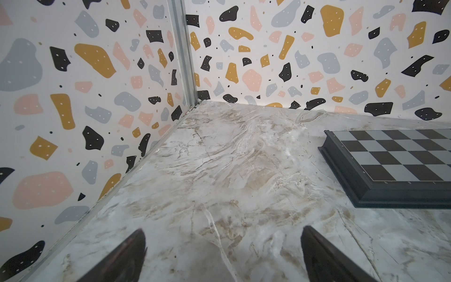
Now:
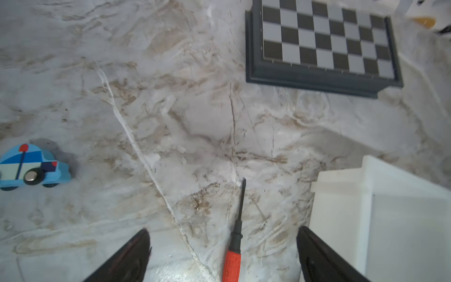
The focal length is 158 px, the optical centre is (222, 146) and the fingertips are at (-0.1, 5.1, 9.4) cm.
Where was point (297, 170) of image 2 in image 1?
out of view
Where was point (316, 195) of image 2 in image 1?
out of view
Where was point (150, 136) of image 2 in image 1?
out of view
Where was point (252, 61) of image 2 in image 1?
[351, 185]
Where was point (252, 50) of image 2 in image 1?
[349, 175]
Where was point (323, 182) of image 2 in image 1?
out of view
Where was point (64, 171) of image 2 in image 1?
out of view
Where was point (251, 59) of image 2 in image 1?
[348, 183]
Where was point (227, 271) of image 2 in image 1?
out of view
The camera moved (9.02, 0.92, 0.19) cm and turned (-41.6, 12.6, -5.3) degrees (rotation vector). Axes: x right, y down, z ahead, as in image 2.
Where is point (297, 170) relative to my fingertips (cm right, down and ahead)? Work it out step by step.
Match in image 1: out of view, so can't triangulate
Estimated depth ≈ 23.3 cm
Right of the camera ≈ 10.9 cm
Down from the camera ≈ 3.3 cm
Offset = (right, down, depth) − fingertips = (10.9, 3.3, 23.3) − (-0.1, 5.1, 9.4) = (11.0, -1.8, 13.9) cm
If I closed now, would that point be between the fingertips? no
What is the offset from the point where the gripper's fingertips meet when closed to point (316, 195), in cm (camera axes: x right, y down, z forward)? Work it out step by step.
Match in image 1: out of view, so can't triangulate
Estimated depth ≈ 22.4 cm
Right of the camera ≈ 13.3 cm
Down from the camera ≈ 6.5 cm
Offset = (right, down, depth) − fingertips = (13.3, 6.5, 22.4) − (-0.1, 5.1, 9.4) = (13.4, 1.4, 13.0) cm
If I closed now, would that point be between the fingertips? no
